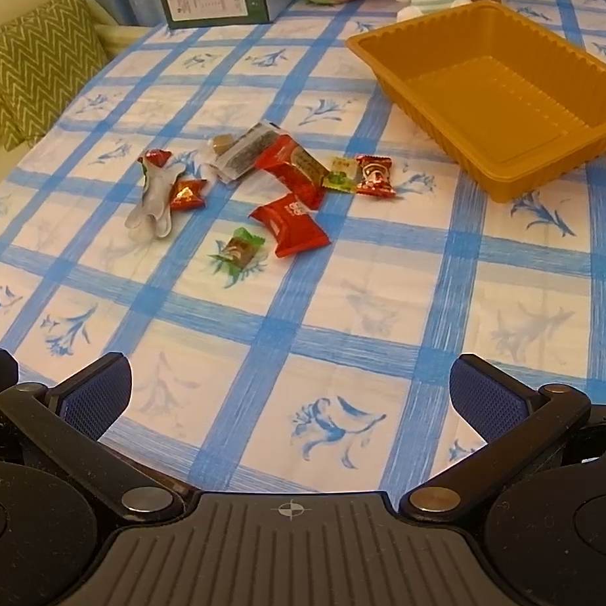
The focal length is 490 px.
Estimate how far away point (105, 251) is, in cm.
44.8
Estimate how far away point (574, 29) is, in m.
0.584
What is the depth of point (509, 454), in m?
0.065
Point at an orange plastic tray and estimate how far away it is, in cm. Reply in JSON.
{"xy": [519, 104], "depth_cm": 47.7}
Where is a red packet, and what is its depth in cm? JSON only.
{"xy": [285, 216], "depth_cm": 39.9}
